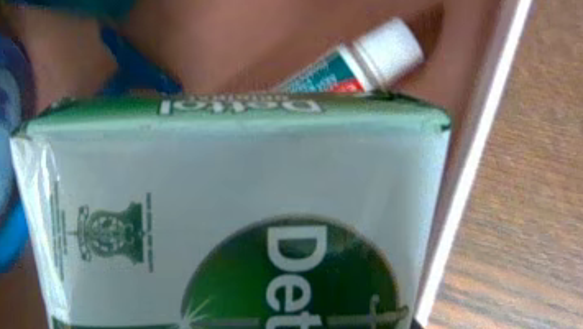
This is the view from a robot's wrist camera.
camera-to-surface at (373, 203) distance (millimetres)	65
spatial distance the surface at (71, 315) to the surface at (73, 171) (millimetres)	18
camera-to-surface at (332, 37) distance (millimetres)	201
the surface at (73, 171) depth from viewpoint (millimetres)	58
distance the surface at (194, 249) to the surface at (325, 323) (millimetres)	19
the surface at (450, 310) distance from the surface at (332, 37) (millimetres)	110
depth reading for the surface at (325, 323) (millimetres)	68
